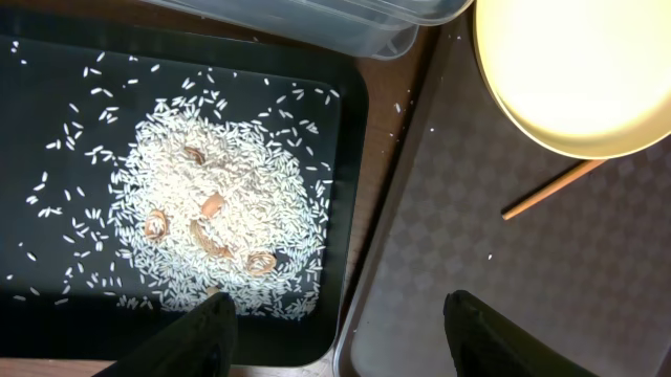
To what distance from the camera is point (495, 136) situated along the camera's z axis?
240 mm

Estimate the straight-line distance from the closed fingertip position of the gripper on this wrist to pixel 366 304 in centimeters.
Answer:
16.4

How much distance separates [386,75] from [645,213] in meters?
0.233

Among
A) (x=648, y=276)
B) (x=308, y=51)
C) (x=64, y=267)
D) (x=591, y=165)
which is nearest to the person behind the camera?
(x=308, y=51)

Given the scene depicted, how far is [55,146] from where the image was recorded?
207 millimetres

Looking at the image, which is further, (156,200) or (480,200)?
(480,200)

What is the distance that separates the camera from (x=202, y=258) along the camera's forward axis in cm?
22.8

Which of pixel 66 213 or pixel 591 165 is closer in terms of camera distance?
pixel 66 213

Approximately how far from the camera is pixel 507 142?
0.793ft

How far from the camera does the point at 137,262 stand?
0.225 m

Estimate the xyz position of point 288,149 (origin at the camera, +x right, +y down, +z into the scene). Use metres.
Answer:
(-0.032, -0.026, 0.223)

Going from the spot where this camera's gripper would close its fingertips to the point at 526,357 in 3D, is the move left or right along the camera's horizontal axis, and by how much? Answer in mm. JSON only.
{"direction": "right", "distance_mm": 34}

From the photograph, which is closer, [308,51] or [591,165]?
[308,51]

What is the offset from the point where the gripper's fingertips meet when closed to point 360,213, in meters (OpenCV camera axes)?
(0.016, -0.017, 0.144)

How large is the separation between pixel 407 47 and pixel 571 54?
0.119m

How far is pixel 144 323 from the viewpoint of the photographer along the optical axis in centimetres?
22.9

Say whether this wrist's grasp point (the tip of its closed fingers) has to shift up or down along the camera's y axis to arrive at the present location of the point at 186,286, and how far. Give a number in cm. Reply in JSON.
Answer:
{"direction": "down", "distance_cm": 3.3}

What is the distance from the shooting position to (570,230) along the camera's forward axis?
0.260m

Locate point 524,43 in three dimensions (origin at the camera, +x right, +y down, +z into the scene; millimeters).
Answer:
(126, -99, 228)

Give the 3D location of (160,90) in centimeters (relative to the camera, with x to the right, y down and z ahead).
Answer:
(-10.9, -6.1, 20.8)

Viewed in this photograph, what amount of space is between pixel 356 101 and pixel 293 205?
3.16 inches

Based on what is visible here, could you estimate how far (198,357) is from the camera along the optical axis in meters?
0.076

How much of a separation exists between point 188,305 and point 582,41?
32.8 centimetres

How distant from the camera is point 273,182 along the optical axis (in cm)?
22.5

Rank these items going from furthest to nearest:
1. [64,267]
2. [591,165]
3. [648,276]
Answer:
[648,276], [591,165], [64,267]

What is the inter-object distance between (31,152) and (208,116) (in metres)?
0.108

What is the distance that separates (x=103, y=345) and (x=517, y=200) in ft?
0.975
